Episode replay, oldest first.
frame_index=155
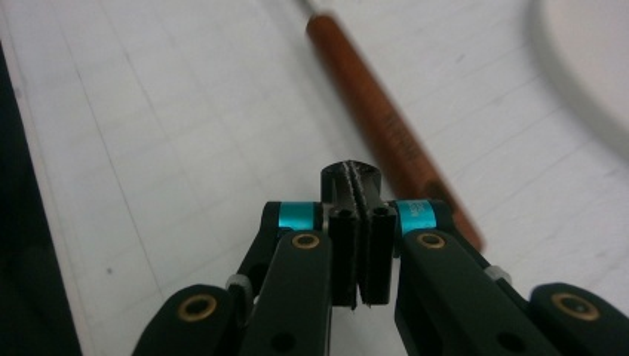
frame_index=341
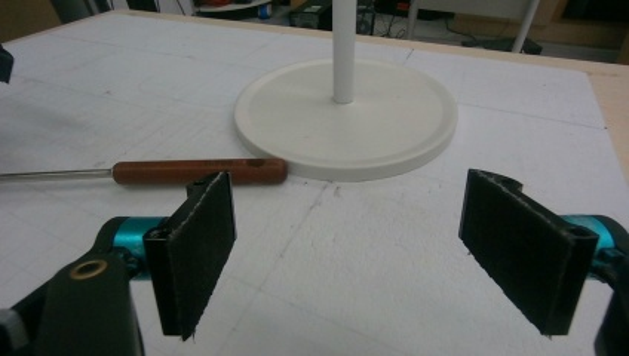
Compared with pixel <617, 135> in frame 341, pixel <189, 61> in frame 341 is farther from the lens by 162mm.
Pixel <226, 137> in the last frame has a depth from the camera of 284mm.
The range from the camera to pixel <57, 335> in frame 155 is 97mm.
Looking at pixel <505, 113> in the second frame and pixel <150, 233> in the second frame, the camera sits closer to pixel <150, 233> in the second frame.
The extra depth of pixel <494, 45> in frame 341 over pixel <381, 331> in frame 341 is 1782mm.
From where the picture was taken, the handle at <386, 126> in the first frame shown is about 128mm away.
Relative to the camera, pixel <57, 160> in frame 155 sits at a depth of 125mm.
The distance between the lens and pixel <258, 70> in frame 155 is 150mm.
